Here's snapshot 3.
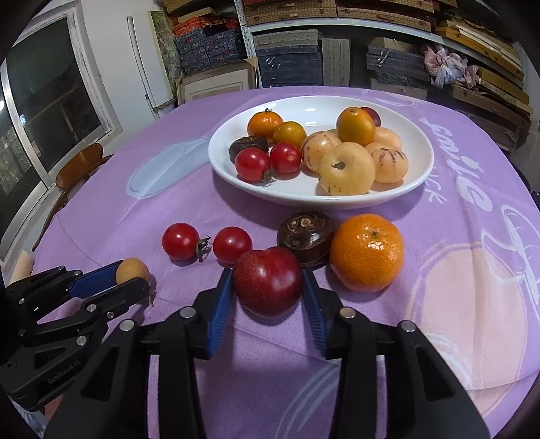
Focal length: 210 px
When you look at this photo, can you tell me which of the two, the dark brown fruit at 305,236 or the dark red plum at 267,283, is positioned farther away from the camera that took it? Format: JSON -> {"result": "dark brown fruit"}
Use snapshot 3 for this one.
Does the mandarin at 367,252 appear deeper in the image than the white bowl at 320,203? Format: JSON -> {"result": false}
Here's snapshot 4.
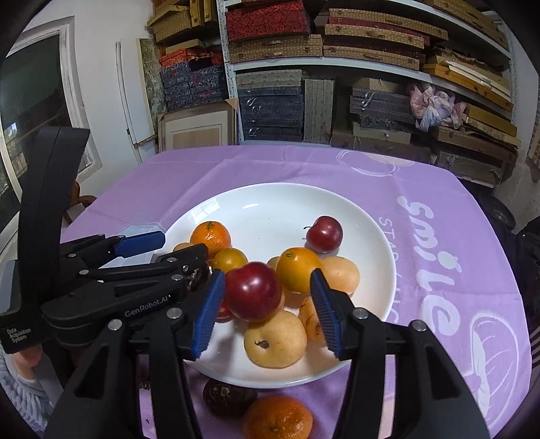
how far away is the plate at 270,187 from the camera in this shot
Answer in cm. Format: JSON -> {"result_cm": 29.3}
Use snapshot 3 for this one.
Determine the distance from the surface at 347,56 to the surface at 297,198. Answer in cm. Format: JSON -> {"result_cm": 123.0}
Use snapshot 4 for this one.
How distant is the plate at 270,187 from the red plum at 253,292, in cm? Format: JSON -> {"result_cm": 19.4}
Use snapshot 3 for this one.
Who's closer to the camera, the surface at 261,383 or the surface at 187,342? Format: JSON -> {"result": "surface at 187,342"}
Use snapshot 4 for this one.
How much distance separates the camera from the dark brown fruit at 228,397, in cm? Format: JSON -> {"result_cm": 10.8}
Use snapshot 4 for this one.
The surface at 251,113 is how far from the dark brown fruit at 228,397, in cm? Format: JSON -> {"result_cm": 130.4}
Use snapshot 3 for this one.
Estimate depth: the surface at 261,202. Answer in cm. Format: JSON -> {"result_cm": 18.7}
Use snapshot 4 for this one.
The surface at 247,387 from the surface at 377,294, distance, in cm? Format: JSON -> {"result_cm": 13.4}
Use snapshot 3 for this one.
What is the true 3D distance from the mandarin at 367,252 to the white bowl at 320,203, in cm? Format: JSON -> {"result_cm": 4.6}
